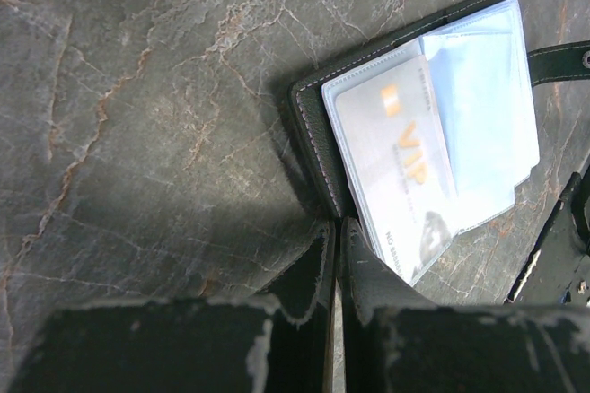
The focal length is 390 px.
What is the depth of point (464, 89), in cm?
18.1
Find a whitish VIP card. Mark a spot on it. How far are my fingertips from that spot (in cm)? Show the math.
Where the fingertips would meet: at (337, 227), depth ≈ 14.9 cm
Whitish VIP card: at (396, 159), depth ≈ 16.0 cm
Forward = object depth - fingertip depth = 16.0 - 14.9 = 1.1 cm
Right of the fingertips ≈ 2.4 cm
Down from the fingertips ≈ -2.7 cm
Distance = √(forward² + right² + down²) = √(1.1² + 2.4² + (-2.7)²) = 3.8 cm
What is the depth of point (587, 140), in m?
0.311
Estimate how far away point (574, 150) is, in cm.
29.6
